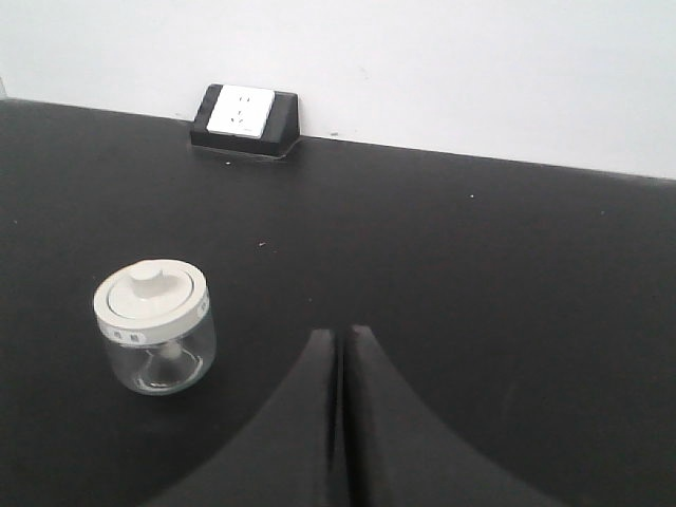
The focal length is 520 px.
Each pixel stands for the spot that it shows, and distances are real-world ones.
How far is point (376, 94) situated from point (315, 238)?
0.289 metres

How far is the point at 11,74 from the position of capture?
3.058 ft

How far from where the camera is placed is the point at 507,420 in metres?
0.391

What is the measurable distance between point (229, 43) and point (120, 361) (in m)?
0.561

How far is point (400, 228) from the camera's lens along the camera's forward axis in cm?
61.0

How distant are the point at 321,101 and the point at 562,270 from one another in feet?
1.441

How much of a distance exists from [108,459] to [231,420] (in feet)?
0.284

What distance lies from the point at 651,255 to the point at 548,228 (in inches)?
4.23

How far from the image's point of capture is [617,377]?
1.398 feet

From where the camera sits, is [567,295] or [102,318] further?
[567,295]

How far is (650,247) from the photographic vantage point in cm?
58.1

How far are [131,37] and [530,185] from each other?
0.651 meters

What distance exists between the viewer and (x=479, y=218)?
63.0 cm

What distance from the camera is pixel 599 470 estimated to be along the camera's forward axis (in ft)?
1.174

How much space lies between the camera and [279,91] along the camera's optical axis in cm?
80.1

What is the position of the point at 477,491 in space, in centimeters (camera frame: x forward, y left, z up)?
(6.5, -1.7, -3.2)

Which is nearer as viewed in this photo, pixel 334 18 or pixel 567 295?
pixel 567 295

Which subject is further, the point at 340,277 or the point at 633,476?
the point at 340,277

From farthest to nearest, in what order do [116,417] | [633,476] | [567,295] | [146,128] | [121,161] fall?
1. [146,128]
2. [121,161]
3. [567,295]
4. [116,417]
5. [633,476]

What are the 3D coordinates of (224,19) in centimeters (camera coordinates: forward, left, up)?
(76.8, 16.8, 32.4)

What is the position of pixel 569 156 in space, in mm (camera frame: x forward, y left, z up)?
(744, -331, 116)

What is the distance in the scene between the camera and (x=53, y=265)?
546 mm

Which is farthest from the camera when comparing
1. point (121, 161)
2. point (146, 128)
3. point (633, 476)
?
point (146, 128)
